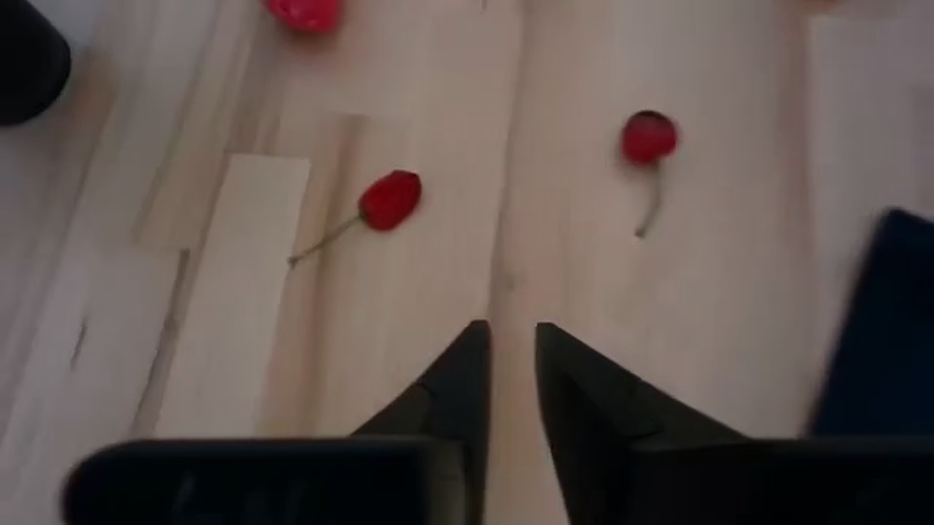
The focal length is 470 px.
To center the red fruit @ (650, 131) on the gripper's axis, what sideways and vertical motion is required? Give it in millimeters. No need to be exact.
Go 67 millimetres right and 41 millimetres up.
L/R offset to the green stem @ (342, 228) from the tips? Give it in millimeters. No need to be exact.
Roughly 70 millimetres left for the green stem @ (342, 228).
Range to the green stem @ (342, 228)? Give it in millimeters. No need to be exact.
That's 220 millimetres.
how far in front of the tool tip is the red fruit @ (650, 131), along the approach
Give it in millimeters. No need to be exact.
Close to 114 millimetres.
